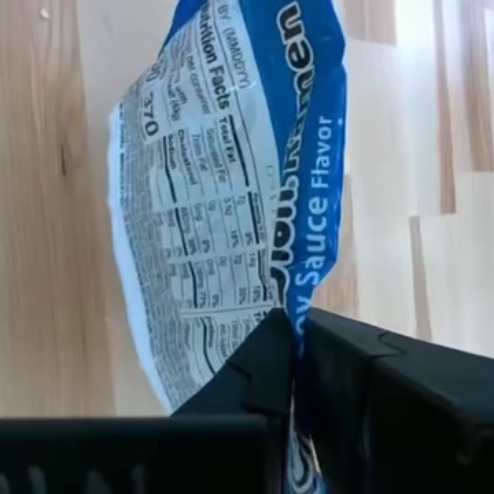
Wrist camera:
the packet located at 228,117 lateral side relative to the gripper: left
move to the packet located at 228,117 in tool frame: left 0.016 m, up 0.049 m and forward 0.025 m
